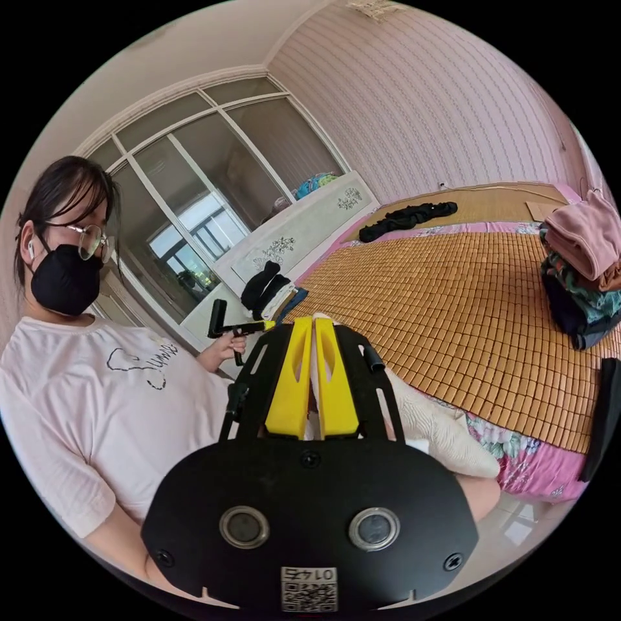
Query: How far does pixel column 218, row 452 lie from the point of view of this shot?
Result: 43 mm
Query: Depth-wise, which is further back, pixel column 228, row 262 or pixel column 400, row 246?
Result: pixel column 228, row 262
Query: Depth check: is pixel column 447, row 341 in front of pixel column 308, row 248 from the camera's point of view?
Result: yes
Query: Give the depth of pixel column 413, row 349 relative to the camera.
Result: 417 mm
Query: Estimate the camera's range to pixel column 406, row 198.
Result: 1304 mm
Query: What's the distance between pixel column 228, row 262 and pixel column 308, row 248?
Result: 600 mm
